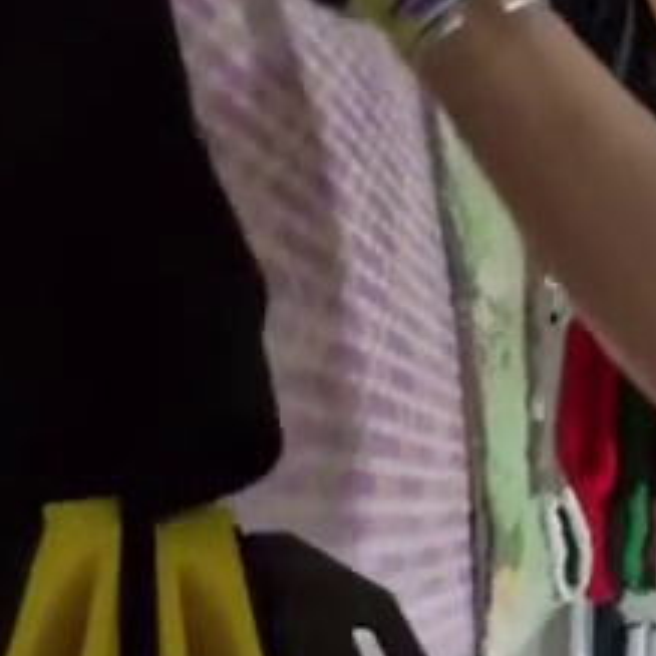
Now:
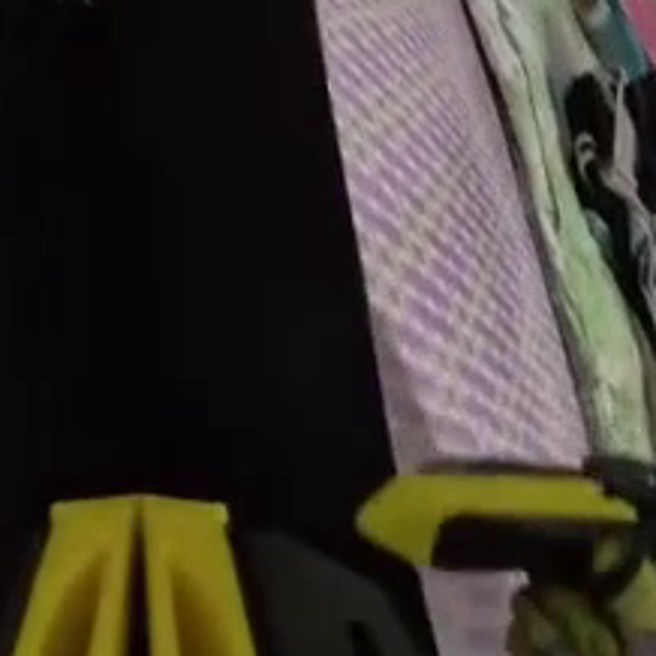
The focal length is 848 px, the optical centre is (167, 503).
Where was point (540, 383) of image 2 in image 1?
[416, 292]
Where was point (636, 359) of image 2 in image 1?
[520, 270]
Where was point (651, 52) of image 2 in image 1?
out of view
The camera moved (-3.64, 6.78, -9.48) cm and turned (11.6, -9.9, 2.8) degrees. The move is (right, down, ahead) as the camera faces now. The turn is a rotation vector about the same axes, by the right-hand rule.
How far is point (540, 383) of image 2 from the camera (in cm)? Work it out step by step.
Match in image 1: (416, 292)
Lens distortion: too large to triangulate
Depth ≈ 78.3 cm
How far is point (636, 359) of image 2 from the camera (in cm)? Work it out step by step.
Match in image 1: (520, 270)
Lens distortion: too large to triangulate
Depth ≈ 97.5 cm
